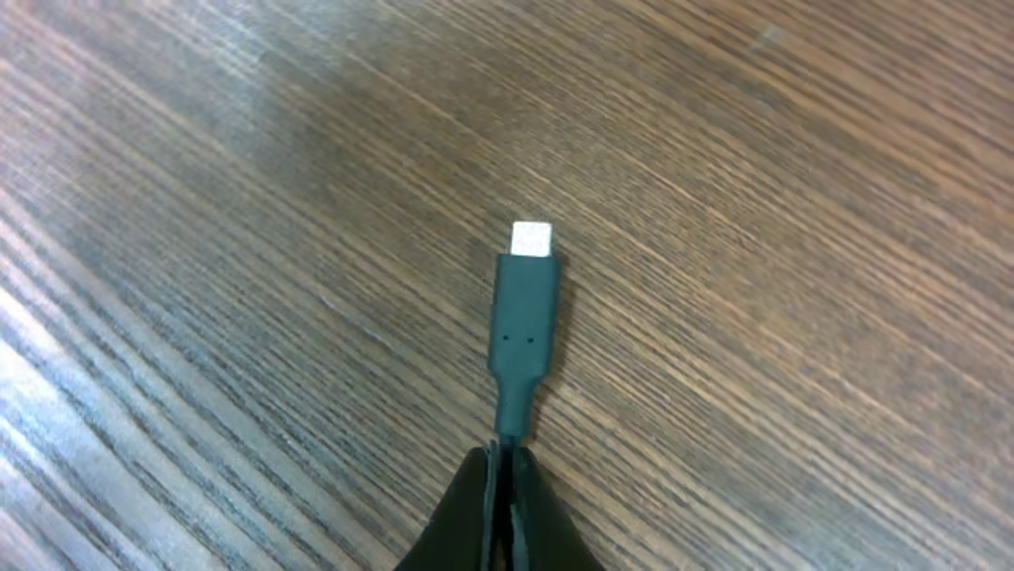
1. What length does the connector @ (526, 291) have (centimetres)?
4.4 centimetres
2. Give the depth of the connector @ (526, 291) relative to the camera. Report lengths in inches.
4.0 inches
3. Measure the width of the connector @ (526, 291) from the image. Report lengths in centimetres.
1.2 centimetres
